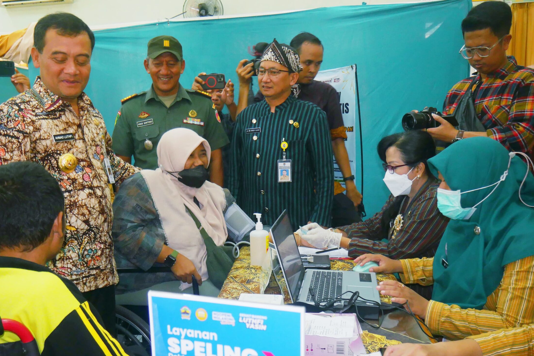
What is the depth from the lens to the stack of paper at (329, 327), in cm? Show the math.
Opposite edges: (304, 324), (354, 327)
Real span across the line of sight ~ 13.9 cm
Span in the image = sqrt((354 - 304)**2 + (327 - 324)**2) = 50 px
Focal length ~ 440 px
Depth = focal length * real span / span in the image = 440 * 13.9 / 50 = 122.3 cm
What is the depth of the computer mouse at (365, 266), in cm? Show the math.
Opposite edges: (353, 270), (378, 263)
Real span across the line of sight ~ 10.9 cm
Span in the image = sqrt((378 - 353)**2 + (270 - 263)**2) = 26 px
Depth = focal length * real span / span in the image = 440 * 10.9 / 26 = 184.5 cm
